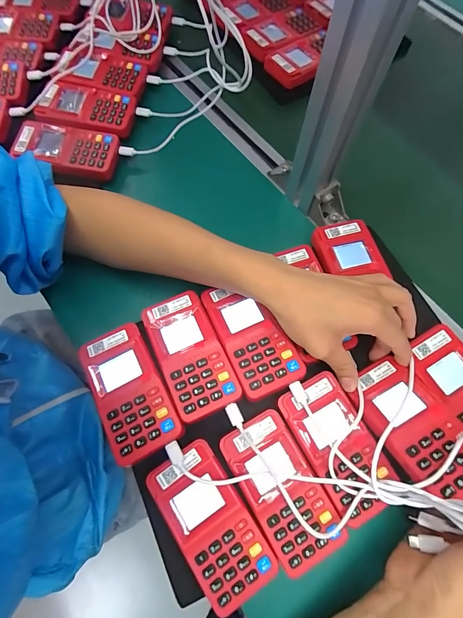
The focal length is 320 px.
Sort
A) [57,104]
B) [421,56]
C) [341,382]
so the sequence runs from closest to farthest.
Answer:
[341,382] < [57,104] < [421,56]

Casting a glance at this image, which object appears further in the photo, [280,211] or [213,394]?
[280,211]

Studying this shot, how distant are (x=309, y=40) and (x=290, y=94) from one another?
8.3cm

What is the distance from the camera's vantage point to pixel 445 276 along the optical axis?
2.007 ft

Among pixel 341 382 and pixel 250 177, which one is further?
pixel 250 177

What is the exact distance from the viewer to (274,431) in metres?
0.29

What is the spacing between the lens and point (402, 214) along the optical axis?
572mm

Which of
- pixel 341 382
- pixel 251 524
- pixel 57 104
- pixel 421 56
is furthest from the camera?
pixel 421 56

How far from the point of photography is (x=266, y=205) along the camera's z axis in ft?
1.38

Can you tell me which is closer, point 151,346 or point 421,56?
point 151,346

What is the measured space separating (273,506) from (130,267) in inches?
10.21

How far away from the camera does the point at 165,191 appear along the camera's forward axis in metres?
0.43

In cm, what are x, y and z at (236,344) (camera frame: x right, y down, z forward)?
(0.4, 3.4, 30.8)

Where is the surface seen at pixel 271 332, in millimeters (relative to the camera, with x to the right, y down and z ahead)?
(38, 23, 311)

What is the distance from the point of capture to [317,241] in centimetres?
35.4

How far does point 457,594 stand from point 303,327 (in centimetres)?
20.0

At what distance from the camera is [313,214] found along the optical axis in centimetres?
39.4

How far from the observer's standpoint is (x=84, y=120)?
0.40 meters

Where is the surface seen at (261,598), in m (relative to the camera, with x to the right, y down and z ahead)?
(0.026, 0.253, 0.284)

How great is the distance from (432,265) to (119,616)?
115.4cm

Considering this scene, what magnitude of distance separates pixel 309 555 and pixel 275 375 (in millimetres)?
145

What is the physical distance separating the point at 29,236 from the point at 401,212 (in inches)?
22.17

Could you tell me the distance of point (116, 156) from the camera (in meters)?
0.40
